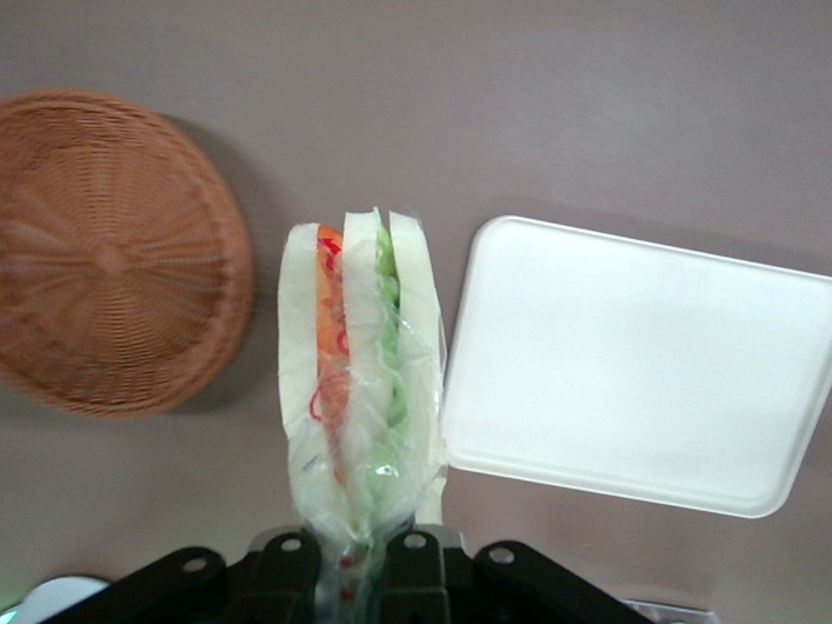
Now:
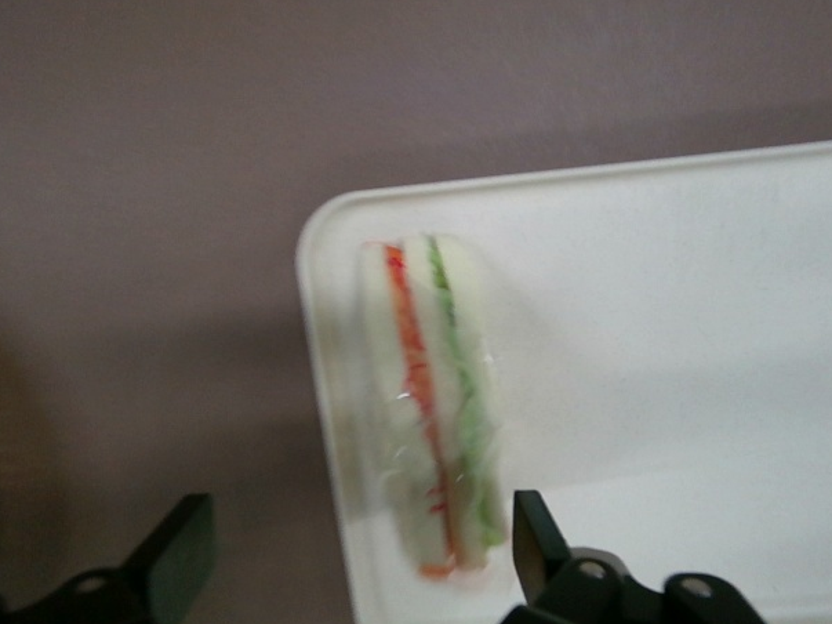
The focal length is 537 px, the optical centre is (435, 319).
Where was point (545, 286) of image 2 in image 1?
[592, 289]
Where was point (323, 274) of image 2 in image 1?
[484, 250]
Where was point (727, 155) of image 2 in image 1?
[697, 251]
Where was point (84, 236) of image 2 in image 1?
[363, 193]
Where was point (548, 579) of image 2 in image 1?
on the gripper
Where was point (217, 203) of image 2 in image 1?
[441, 198]
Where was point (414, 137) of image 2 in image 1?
[552, 196]
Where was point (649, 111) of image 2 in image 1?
[667, 219]
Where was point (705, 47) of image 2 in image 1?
[702, 197]
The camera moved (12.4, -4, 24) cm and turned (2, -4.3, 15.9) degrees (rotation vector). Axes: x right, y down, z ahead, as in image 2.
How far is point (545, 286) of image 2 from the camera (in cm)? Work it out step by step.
Match in image 1: (592, 289)
Lens distortion: small
With the camera's turn undone = (592, 289) rotated by (-2, 4.3, -15.9) degrees = (624, 259)
Parallax in x = 624 − 545 = 79 px
Pixels from centre = 624 − 435 = 189 px
Depth = (focal length × move right − pixels from centre × move ahead) ÷ parallax = (537 × 12.4 − 189 × 24) ÷ 79 = (6658.8 − 4536) ÷ 79 = 2122.8 ÷ 79 = 26.9 cm
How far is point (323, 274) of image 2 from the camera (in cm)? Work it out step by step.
Match in image 1: (484, 250)
Lens distortion: small
With the camera's turn undone = (484, 250) rotated by (-2, 4.3, -15.9) degrees = (506, 252)
Parallax in x = 506 − 323 = 183 px
Pixels from centre = 506 − 435 = 71 px
Depth = (focal length × move right − pixels from centre × move ahead) ÷ parallax = (537 × 12.4 − 71 × 24) ÷ 183 = (6658.8 − 1704) ÷ 183 = 4954.8 ÷ 183 = 27.1 cm
